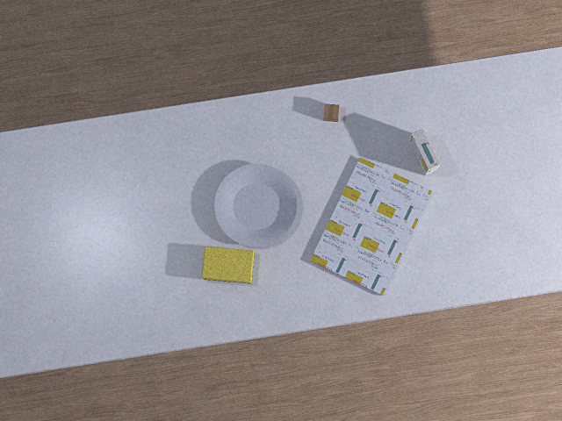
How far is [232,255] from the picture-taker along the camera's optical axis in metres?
2.48

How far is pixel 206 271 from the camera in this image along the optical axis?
8.126ft

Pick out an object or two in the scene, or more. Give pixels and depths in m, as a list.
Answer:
- book (371, 226): 2.508 m
- plate (255, 204): 2.524 m

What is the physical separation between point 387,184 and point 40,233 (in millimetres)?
733

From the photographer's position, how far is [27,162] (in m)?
2.55

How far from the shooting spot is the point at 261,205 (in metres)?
2.52

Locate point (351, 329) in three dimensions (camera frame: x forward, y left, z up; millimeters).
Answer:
(3138, -184, -310)

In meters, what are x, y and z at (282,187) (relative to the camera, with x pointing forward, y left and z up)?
(2.521, -0.003, 0.049)

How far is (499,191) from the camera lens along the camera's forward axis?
2525 mm

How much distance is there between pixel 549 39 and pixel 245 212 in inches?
46.25

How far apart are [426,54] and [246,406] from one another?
3.451ft

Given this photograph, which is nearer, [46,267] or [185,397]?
[46,267]

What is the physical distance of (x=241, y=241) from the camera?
8.193 feet

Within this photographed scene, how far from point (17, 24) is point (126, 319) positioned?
1143 millimetres

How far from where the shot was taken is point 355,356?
312.7 centimetres

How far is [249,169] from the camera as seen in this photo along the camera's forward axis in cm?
252.3
